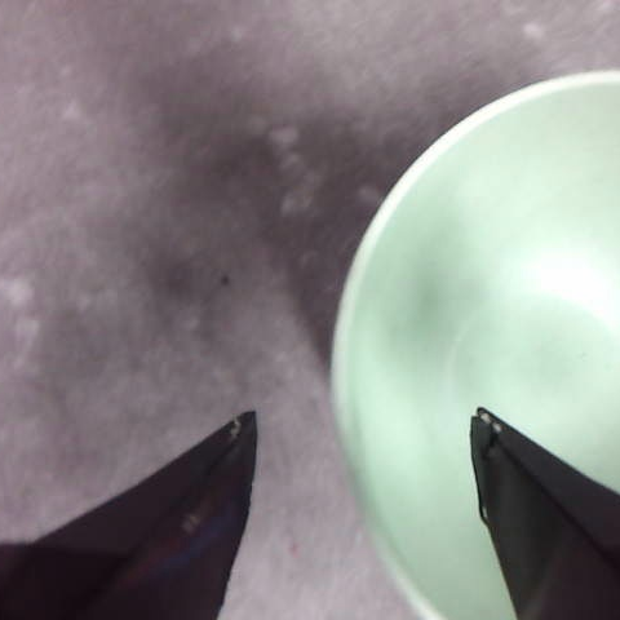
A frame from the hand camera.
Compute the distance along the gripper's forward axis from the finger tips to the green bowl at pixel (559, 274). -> 0.098 metres.
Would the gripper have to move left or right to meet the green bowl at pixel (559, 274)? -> Right.
